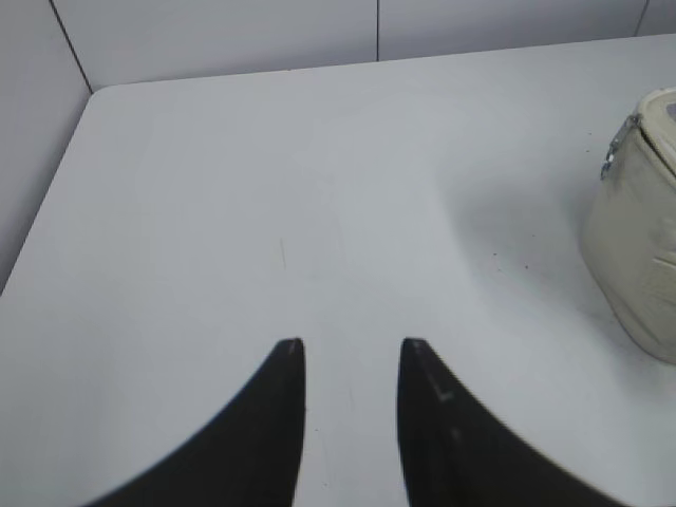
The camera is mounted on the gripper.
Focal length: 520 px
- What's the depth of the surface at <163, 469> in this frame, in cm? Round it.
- about 7 cm
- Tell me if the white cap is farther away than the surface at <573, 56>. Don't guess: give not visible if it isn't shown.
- not visible
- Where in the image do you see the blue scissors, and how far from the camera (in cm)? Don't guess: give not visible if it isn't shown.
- not visible
